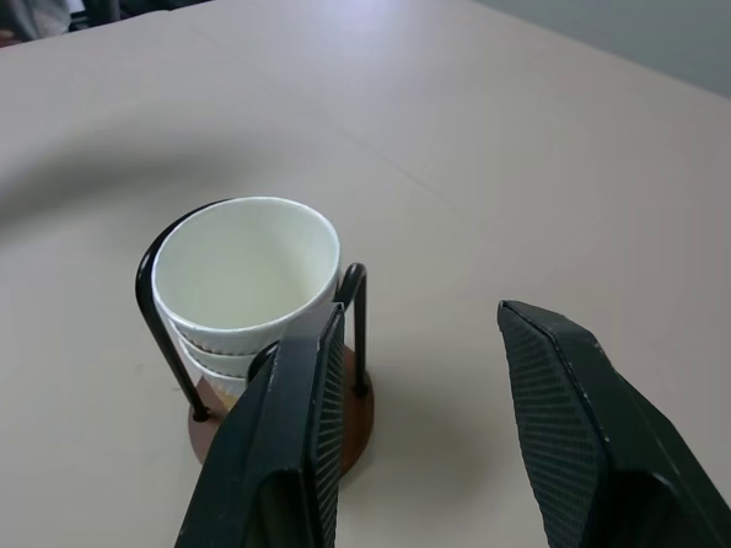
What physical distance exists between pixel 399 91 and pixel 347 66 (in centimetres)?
8.6

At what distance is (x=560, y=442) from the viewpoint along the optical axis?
71 millimetres

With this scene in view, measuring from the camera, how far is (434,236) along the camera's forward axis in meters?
0.375

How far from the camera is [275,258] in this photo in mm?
230

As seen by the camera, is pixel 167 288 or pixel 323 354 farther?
pixel 167 288

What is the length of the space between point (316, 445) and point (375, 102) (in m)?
0.497

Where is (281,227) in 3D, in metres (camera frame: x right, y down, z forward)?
(-0.038, -0.021, 0.223)

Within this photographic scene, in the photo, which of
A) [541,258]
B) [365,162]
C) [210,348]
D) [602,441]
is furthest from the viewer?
[365,162]

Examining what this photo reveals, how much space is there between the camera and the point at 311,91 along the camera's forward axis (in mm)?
533

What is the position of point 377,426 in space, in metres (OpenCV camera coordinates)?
(0.007, 0.084, 0.267)

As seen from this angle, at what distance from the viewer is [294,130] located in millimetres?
480

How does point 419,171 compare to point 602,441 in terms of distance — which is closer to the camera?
point 602,441

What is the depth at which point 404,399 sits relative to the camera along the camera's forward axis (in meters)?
0.276

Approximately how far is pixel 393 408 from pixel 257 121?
344 mm

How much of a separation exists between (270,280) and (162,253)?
0.053 meters

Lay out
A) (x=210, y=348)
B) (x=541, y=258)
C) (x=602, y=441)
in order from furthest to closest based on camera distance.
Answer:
(x=541, y=258), (x=210, y=348), (x=602, y=441)

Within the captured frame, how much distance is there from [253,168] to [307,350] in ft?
1.276

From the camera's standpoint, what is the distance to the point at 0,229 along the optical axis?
38.9cm

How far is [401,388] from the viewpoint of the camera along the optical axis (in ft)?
0.922

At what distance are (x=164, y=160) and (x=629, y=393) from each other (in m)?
0.463

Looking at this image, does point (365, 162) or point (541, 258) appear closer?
point (541, 258)

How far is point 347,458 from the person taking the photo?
0.835 ft

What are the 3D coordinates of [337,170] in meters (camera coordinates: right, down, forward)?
(-0.025, -0.093, 0.433)
